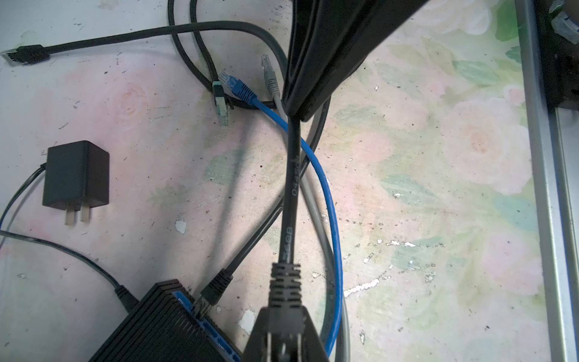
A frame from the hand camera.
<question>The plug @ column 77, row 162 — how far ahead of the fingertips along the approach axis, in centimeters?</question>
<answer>approximately 10.5cm</answer>
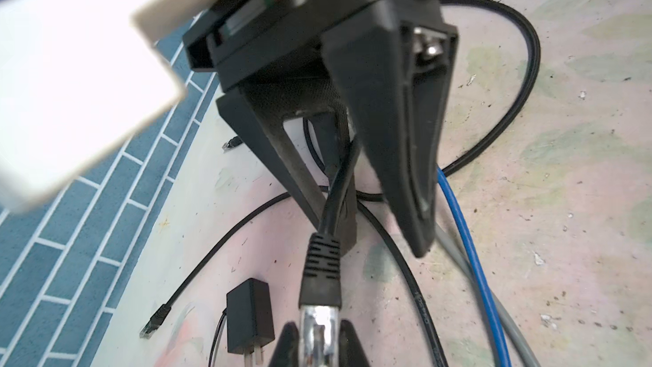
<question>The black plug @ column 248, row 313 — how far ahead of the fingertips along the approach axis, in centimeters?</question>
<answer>approximately 11.7cm</answer>
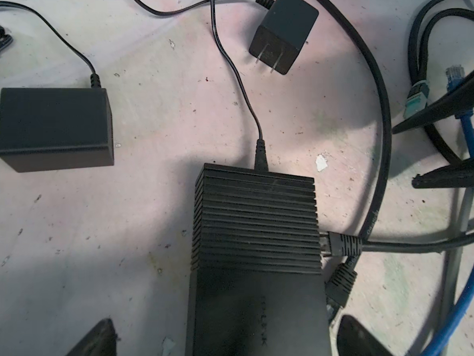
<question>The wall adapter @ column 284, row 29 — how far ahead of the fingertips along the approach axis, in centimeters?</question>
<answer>approximately 15.7cm</answer>
